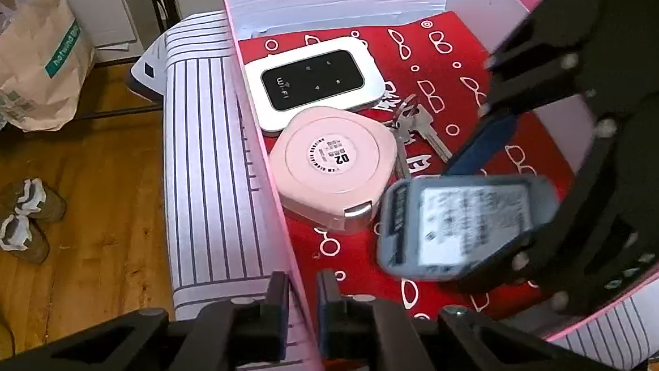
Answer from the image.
Operator: How much jaw opening does the circular label seen at (332,153) require?
Robot: 2.9 centimeters
Operator: How far apart are the printed white label seen at (464,224) and the circular label seen at (332,153) in real space, point to point?
Robot: 9.0 centimeters
Operator: The printed white label seen at (464,224) vs the circular label seen at (332,153), which is nearer the lens?
Robot: the printed white label
